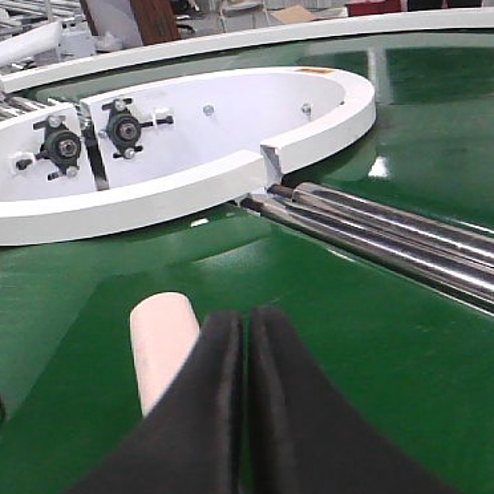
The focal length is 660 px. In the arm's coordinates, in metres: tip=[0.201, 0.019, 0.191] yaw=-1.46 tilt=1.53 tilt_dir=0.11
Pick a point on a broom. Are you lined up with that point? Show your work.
Broom: at (164, 347)
Spot straight below the gripper: below the picture
Gap right in the picture ≈ -0.054 m
Gap up in the picture ≈ 0.188 m
Picture right, in the arm's axes = (cos(yaw), sin(yaw)) = (cos(-1.46), sin(-1.46)) = (0.111, -0.994)
Picture up, in the arm's axes = (-sin(yaw), cos(yaw)) = (0.994, 0.111)
Move = gap right · picture right + gap up · picture up = -0.054 · (0.111, -0.994) + 0.188 · (0.994, 0.111) = (0.181, 0.075) m
Goal = tip + move = (0.201, 0.019) + (0.181, 0.075) = (0.382, 0.094) m
Length of the move = √(0.181² + 0.075²) = 0.196 m
Lined up (within 0.02 m)? 0.196 ≥ 0.02, so no
